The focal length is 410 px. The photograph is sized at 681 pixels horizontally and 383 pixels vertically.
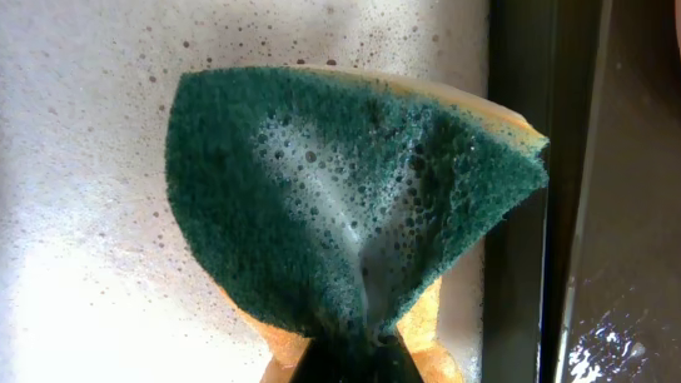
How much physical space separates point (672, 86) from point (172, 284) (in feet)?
0.668

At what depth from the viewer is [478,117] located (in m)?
0.080

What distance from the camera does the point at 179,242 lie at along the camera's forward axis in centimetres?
14.1

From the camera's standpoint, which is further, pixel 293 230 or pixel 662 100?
pixel 662 100

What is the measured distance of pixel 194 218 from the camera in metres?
0.086

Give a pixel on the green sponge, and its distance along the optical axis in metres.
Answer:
(348, 205), 0.082 metres

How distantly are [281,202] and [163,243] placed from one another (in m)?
0.076

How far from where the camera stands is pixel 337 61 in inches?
5.40

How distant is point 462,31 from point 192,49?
0.296ft

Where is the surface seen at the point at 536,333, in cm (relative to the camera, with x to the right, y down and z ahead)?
(7.8, 5.6, 15.6)

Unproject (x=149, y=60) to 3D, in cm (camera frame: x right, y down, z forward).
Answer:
(-6.1, -4.2, 13.3)

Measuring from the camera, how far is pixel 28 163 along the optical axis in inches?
5.29

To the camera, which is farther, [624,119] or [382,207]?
[624,119]

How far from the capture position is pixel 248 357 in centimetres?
14.7

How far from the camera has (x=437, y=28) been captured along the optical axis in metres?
0.137

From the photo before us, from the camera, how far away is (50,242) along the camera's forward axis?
138 millimetres

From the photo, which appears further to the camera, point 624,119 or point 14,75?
point 624,119

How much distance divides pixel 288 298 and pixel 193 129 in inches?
1.57
